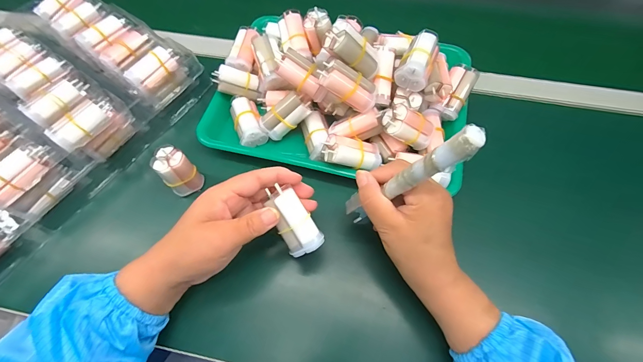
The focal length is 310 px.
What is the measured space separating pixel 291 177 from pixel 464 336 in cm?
20.5

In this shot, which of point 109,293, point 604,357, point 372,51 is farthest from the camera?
point 604,357

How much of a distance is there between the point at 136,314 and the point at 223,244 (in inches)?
3.90

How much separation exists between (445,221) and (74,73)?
0.50m

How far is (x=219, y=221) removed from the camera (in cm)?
26.6

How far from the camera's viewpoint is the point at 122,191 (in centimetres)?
40.9

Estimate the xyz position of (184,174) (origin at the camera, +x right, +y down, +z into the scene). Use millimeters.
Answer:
(-158, -8, 358)

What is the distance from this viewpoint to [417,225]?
0.26 metres

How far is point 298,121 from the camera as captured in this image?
0.40 metres

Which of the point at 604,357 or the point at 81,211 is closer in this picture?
the point at 81,211

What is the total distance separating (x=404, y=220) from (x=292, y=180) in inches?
4.31

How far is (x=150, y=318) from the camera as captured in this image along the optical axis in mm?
279

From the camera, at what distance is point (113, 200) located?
0.41 meters

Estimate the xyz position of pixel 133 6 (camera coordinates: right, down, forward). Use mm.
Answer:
(-897, -828, 1483)

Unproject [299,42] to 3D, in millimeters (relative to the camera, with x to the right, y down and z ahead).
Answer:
(-29, -182, 407)

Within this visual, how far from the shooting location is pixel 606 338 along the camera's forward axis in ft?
2.90

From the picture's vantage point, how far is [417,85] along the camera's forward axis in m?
0.35

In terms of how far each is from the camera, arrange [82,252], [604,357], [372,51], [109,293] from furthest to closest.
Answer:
[604,357] > [82,252] > [372,51] > [109,293]

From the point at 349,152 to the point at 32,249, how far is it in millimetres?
387

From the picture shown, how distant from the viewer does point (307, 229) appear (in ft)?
0.95

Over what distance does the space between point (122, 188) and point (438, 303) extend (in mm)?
400

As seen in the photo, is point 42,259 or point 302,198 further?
point 42,259

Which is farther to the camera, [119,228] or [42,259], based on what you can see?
[119,228]
